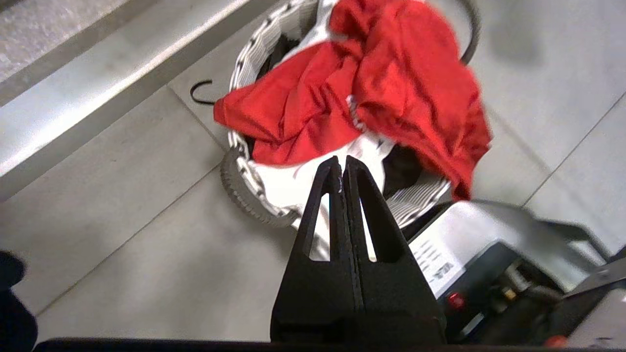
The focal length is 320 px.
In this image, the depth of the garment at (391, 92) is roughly 0.410 meters.
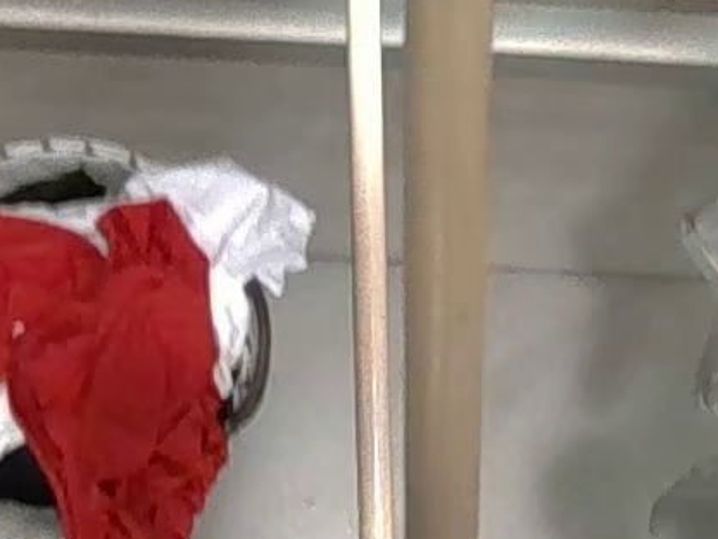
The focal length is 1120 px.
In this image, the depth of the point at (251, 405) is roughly 0.925 meters.
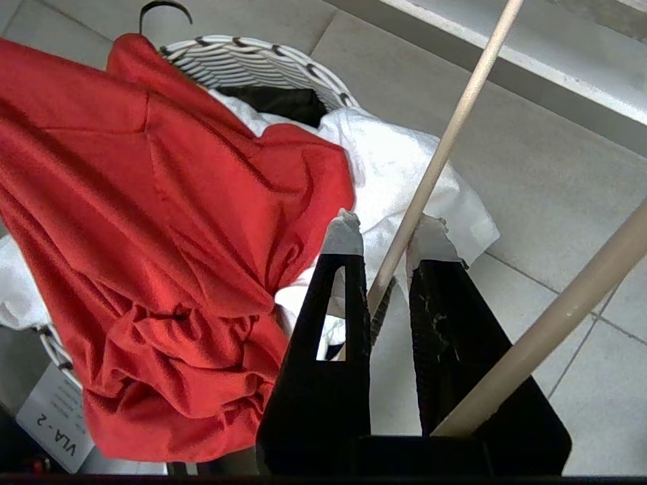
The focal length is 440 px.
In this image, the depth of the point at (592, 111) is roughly 0.573 meters.
